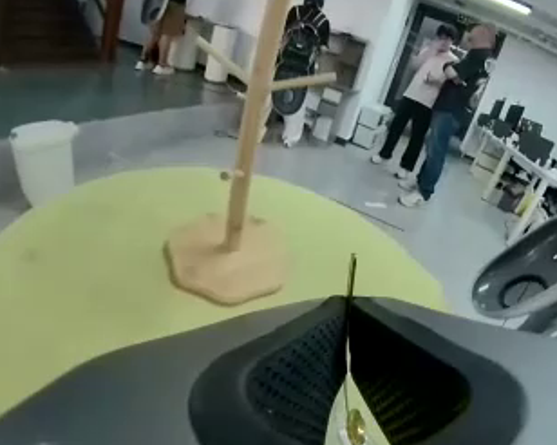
which is nearer, the point at (293, 246) or the point at (219, 82)
Return JSON. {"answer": "point at (293, 246)"}
For this image, determine the depth of the point at (114, 87). (in feet) No need to be exact. Return JSON. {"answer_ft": 7}
From the camera's point of view, which is nearer: the point at (255, 270) or the point at (342, 181)? Return JSON. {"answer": "point at (255, 270)"}
Work out how far the point at (534, 0) is from the camera's viewpoint. (in feet) No need to be exact. Return JSON. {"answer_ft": 6}
What's the z-distance of the point at (398, 129) from the camera (feet)? No need to be exact. Return JSON. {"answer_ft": 9}
Calculate the distance from the point at (219, 82) to the point at (114, 87). (in feet) No need to be exact. Return JSON. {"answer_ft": 5}
The point at (398, 129) is how far from the point at (342, 181) (feet)? No need to be exact. Return JSON. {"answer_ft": 3}
